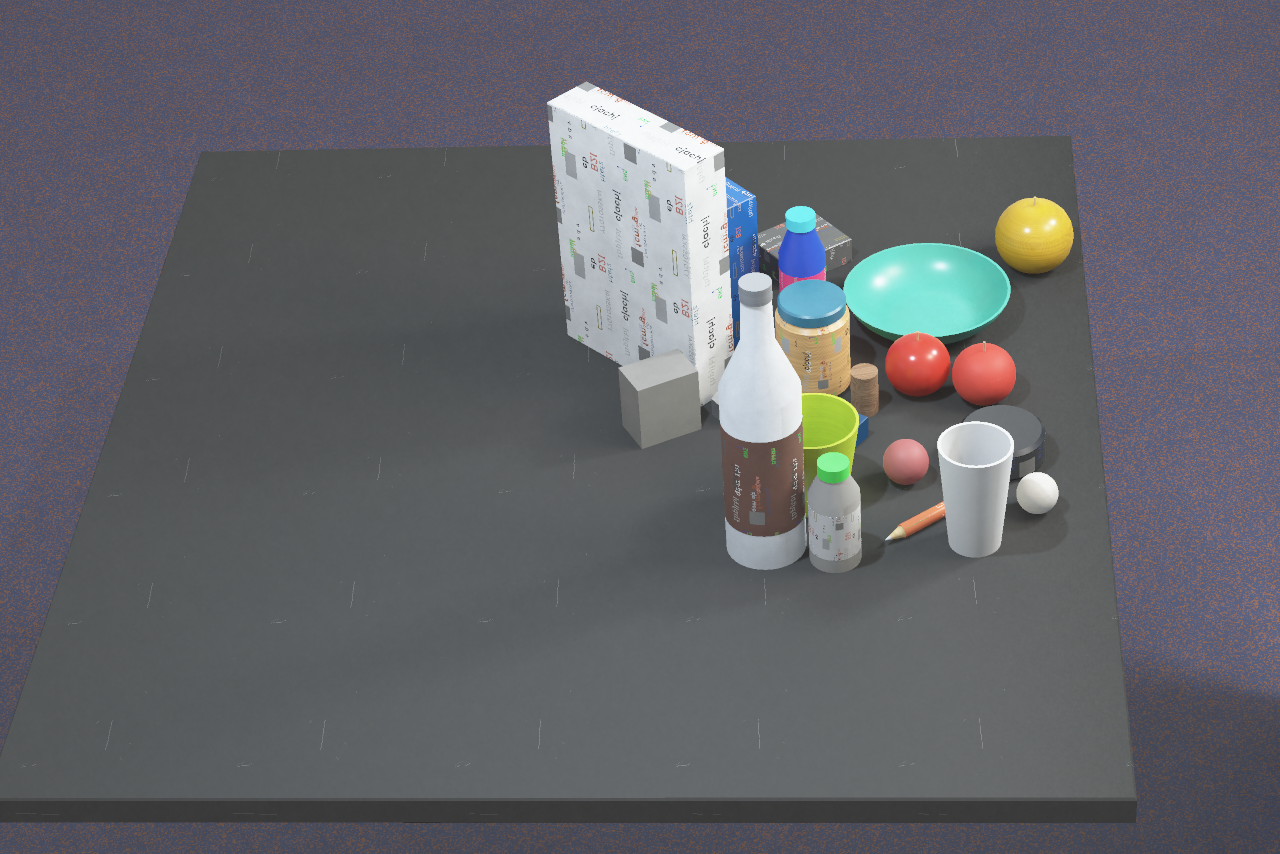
Using depth, how far is the spot at pixel column 78, row 539 from the cup at column 975, row 485? Use a full sentence. The direct distance between the spot at pixel column 78, row 539 and the cup at column 975, row 485 works out to 87 centimeters.
What depth does the camera see the spot at pixel column 814, row 512 at? Use a full sentence. From the viewpoint of this photo, the spot at pixel column 814, row 512 is 281 centimeters away.
How far apart, point to point, are the spot at pixel column 1228, row 327 and the ball at column 905, row 461? Use a full sentence. Measured point to point, the spot at pixel column 1228, row 327 and the ball at column 905, row 461 are 184 centimeters apart.
